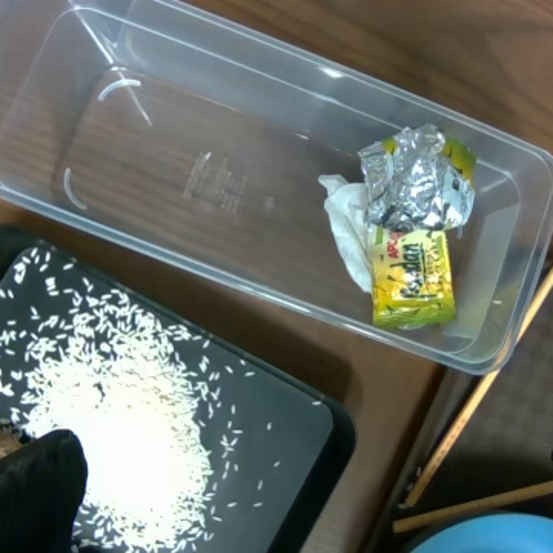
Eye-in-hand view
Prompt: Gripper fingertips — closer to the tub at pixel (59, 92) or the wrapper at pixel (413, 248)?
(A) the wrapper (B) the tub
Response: A

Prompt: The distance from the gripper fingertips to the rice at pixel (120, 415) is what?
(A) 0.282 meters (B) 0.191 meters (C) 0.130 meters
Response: A

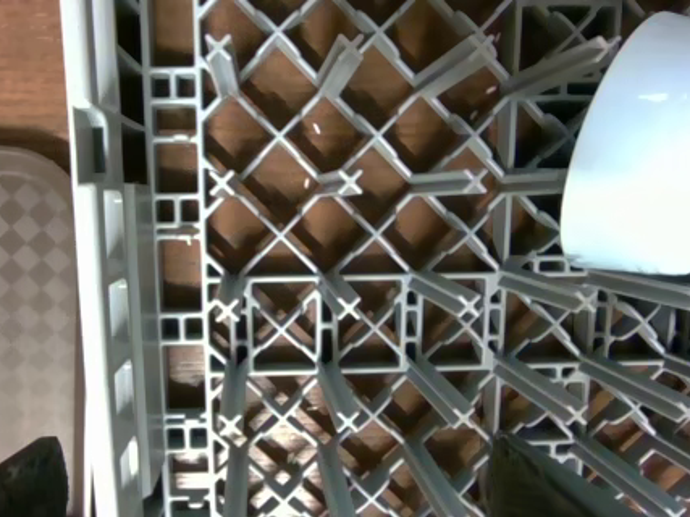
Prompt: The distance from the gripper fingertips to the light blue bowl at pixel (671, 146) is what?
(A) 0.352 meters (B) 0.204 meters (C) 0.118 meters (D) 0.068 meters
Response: B

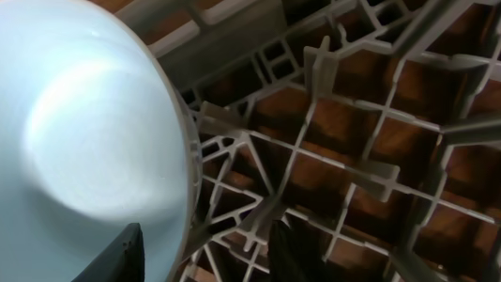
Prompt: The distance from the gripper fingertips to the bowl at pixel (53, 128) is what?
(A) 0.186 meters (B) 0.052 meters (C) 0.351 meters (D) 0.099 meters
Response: D

